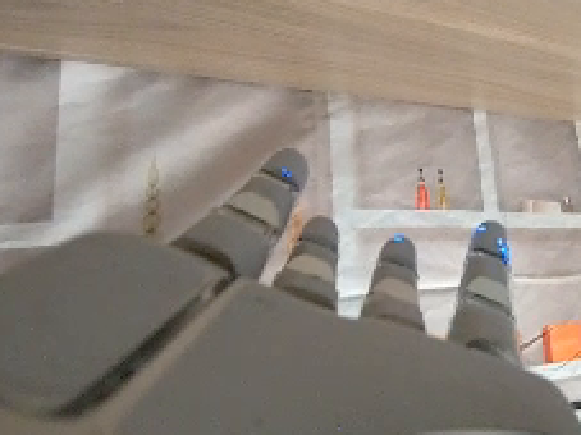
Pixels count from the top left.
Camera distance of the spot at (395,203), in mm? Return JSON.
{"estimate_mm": 565}

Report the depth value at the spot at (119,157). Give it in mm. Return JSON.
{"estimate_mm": 514}

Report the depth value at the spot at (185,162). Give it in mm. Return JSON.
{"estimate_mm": 522}

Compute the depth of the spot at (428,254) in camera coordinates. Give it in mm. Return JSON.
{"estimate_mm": 566}

